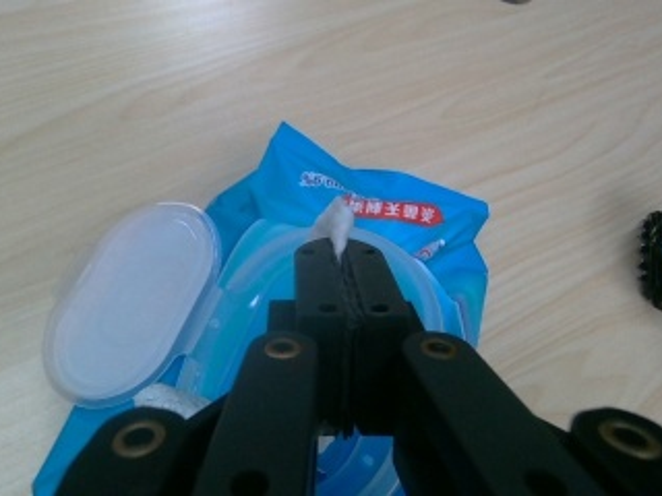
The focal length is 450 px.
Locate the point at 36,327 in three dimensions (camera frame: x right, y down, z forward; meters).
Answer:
(-0.130, 0.035, 0.187)

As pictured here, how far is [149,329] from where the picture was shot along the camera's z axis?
0.568 ft

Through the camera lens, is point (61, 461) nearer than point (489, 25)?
Yes

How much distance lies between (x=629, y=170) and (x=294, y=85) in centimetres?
23.5

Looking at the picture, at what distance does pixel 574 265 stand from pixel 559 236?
19 millimetres

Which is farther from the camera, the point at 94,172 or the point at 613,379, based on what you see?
the point at 613,379

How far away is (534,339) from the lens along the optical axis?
0.251 metres

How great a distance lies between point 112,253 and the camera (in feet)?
0.594

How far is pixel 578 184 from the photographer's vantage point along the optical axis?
30.5 centimetres

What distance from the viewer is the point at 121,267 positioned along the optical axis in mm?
179

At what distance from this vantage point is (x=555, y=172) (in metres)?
0.304

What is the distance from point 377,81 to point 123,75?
157 millimetres

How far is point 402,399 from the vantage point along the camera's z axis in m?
0.075

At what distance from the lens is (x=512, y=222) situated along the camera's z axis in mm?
279

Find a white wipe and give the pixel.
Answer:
[336,220]

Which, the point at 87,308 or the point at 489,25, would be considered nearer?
the point at 87,308

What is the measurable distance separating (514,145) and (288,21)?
0.170 metres

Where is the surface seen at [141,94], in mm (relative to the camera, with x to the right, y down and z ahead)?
(-108, -88, 246)
